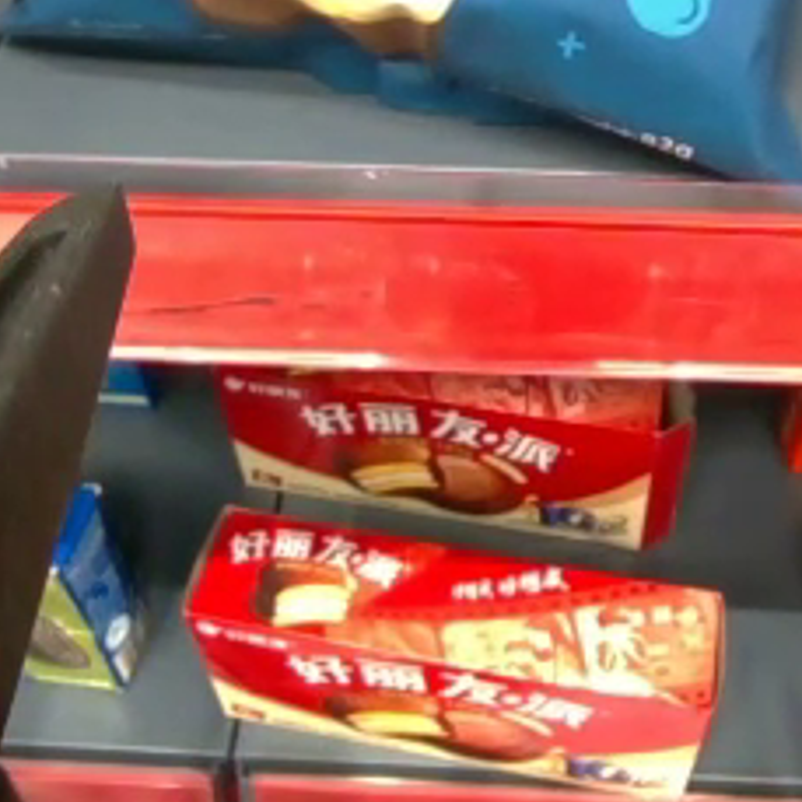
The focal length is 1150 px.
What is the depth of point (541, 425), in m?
0.561
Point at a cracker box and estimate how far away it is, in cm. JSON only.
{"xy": [520, 667], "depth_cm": 47.9}
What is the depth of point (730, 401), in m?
0.686
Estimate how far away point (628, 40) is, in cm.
21.9
